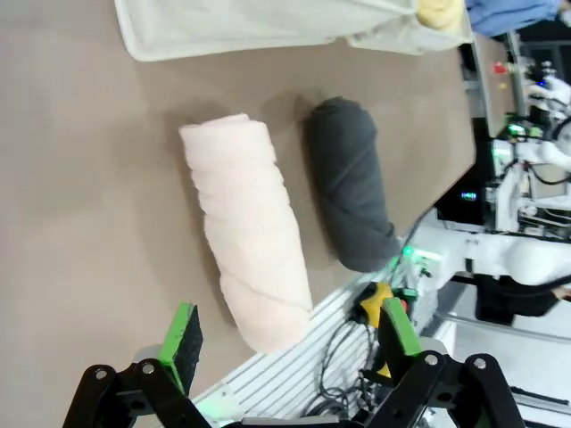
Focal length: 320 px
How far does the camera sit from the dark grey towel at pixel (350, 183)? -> 34.5cm
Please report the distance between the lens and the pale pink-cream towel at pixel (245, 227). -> 25.1cm
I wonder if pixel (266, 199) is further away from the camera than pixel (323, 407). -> no
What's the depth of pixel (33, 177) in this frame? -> 19.0cm
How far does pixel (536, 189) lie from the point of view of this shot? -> 223.8cm
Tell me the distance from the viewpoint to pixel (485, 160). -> 153.7cm
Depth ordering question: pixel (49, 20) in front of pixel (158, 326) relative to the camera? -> yes
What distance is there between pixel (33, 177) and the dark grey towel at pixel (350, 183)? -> 30.2cm
